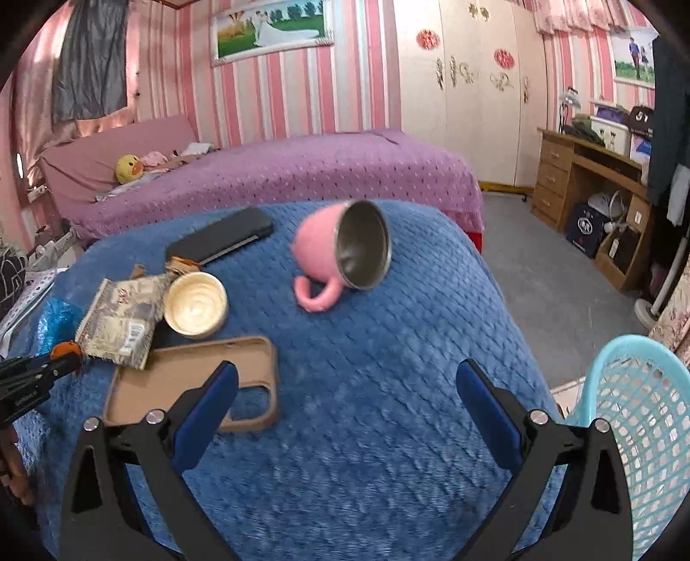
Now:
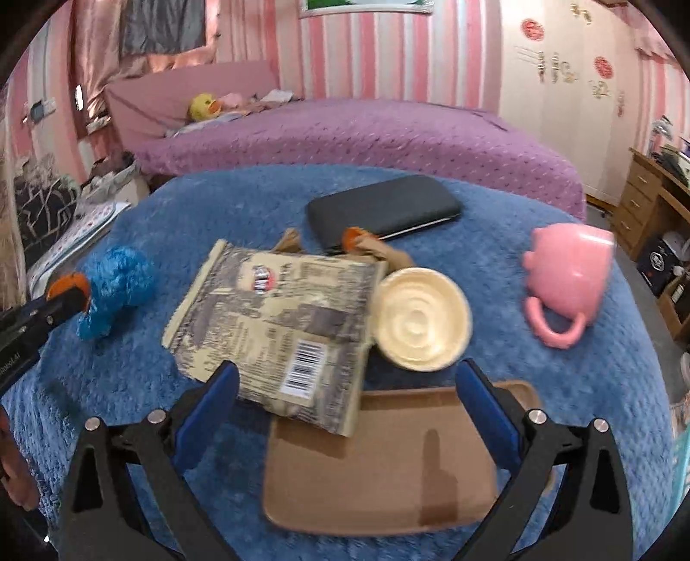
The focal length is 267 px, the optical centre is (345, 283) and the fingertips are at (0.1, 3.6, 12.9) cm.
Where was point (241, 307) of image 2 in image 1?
[110, 312]
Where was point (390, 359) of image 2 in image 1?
[175, 330]
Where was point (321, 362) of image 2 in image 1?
[140, 334]
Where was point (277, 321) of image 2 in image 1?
[123, 316]
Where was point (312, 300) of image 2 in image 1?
[141, 302]
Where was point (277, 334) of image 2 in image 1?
[123, 323]
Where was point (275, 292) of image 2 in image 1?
[126, 302]
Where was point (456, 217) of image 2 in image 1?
[268, 233]
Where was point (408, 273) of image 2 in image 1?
[188, 277]
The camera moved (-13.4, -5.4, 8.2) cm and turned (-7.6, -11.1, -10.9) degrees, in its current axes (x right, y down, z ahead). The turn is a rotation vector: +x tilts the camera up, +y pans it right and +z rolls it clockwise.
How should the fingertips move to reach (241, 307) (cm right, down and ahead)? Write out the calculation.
Match in image 1: (110, 312)
Lens distortion: too large to triangulate
Estimated depth ~ 14.9 cm
Right of the camera ~ -6.2 cm
Down from the camera ~ 1.4 cm
From the fingertips = (right, down, depth) - fingertips = (-6.2, 1.4, 14.9) - (0.1, 3.6, 12.9) = (-6.3, -2.2, 2.0) cm
Between the fingers? no
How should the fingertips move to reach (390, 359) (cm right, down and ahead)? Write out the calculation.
Match in image 1: (175, 330)
Lens distortion: too large to triangulate
Estimated depth ~ 13.8 cm
Right of the camera ~ 2.4 cm
Down from the camera ~ 4.1 cm
From the fingertips = (right, down, depth) - fingertips = (2.4, 4.1, 13.8) - (0.1, 3.6, 12.9) = (2.3, 0.5, 0.9) cm
Between the fingers? maybe
